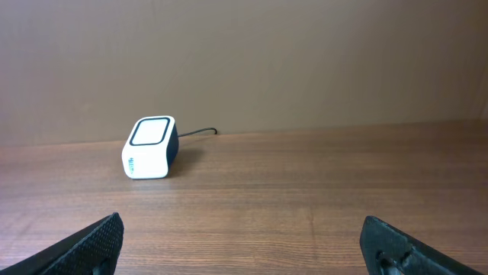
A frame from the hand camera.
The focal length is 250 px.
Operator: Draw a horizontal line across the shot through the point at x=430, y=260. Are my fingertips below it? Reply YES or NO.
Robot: NO
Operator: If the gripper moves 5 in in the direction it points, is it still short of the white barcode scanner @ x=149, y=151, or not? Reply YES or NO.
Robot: YES
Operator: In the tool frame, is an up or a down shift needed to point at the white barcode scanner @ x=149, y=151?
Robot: down
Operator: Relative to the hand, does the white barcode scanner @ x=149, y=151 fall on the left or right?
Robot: left
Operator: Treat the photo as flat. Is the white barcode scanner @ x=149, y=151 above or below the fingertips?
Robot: above
